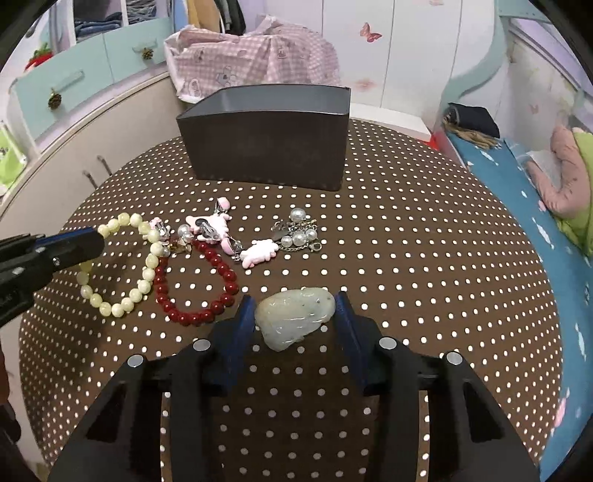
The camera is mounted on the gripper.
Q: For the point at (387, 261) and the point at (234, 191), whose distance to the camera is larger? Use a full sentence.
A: Between the point at (387, 261) and the point at (234, 191), the more distant from the lens is the point at (234, 191).
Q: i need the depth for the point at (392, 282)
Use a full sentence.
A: The depth of the point at (392, 282) is 13.3 centimetres.
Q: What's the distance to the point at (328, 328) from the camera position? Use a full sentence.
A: In this image, the depth of the point at (328, 328) is roughly 11.9 centimetres.
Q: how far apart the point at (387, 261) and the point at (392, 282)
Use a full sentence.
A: The point at (387, 261) and the point at (392, 282) are 1.6 centimetres apart.
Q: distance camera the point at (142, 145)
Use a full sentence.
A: The point at (142, 145) is at a depth of 65.0 centimetres.
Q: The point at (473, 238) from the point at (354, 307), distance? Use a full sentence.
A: From the point at (473, 238) to the point at (354, 307) it is 12.9 centimetres.
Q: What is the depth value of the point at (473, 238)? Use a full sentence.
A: The image puts the point at (473, 238) at a depth of 15.1 centimetres.
